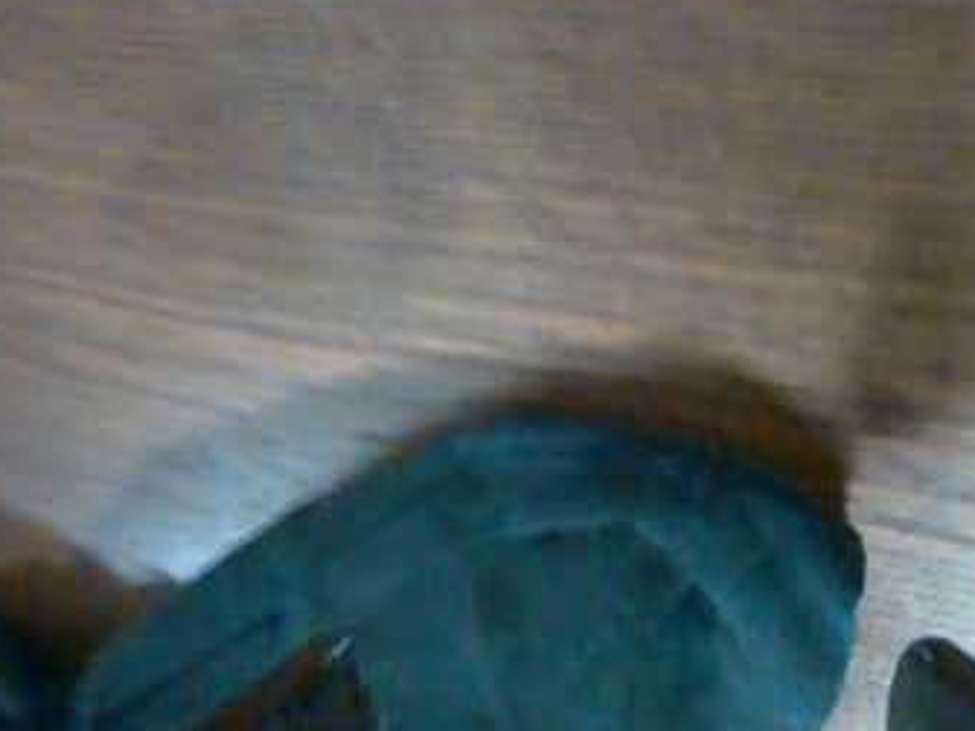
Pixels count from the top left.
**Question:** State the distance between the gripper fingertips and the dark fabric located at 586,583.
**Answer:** 38 mm

